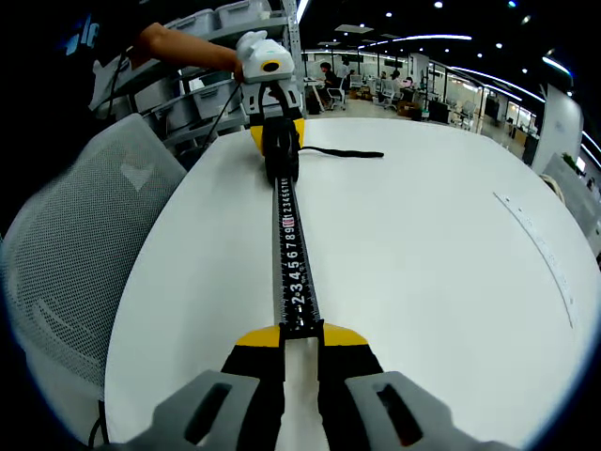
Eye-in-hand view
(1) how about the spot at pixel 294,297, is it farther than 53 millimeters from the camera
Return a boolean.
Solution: true
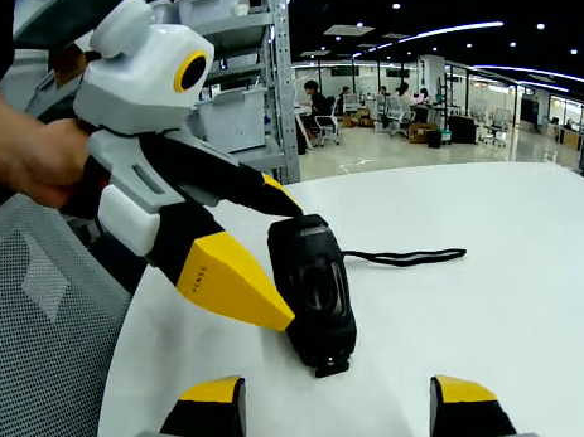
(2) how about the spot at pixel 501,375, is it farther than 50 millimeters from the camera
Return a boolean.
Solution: true
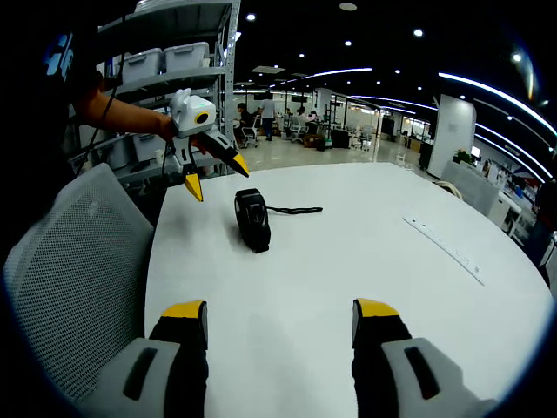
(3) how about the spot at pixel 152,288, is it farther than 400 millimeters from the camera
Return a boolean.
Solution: false
